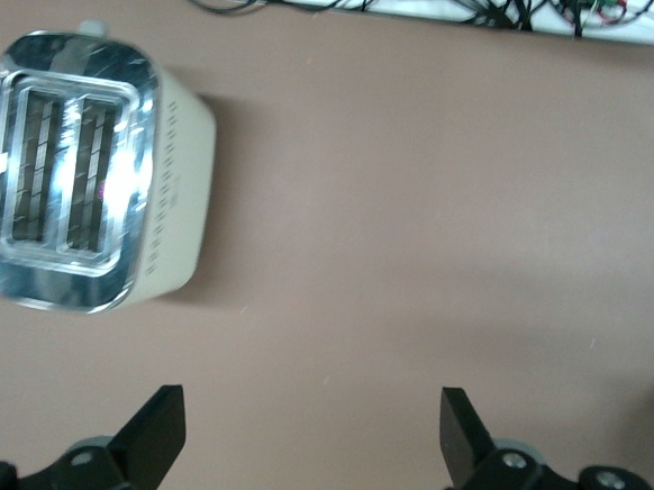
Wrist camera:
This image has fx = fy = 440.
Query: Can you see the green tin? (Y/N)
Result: N
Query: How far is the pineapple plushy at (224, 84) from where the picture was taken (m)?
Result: I can't find the pineapple plushy in this picture.
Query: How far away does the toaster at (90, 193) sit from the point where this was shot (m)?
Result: 0.411 metres or so.
